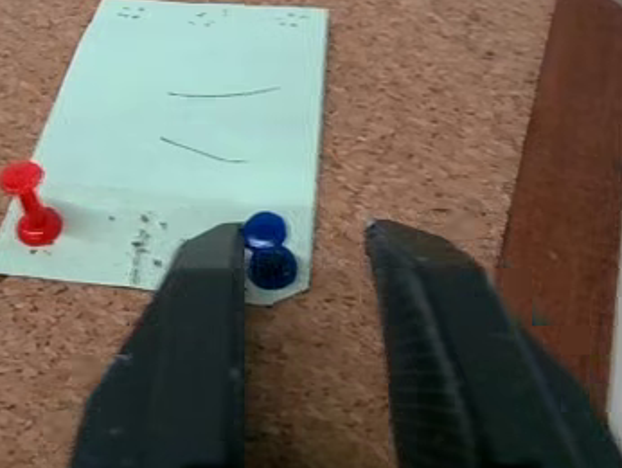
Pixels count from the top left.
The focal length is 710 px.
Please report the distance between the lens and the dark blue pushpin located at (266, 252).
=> 4.2 inches
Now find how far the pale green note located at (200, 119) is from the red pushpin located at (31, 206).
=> 1.5 inches
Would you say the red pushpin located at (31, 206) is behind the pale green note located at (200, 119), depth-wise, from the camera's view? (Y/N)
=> N
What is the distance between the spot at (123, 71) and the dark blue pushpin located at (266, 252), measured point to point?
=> 2.2 inches
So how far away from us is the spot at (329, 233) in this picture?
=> 4.6 inches
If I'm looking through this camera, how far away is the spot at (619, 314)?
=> 4.8 inches
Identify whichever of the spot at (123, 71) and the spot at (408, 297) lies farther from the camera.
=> The spot at (123, 71)
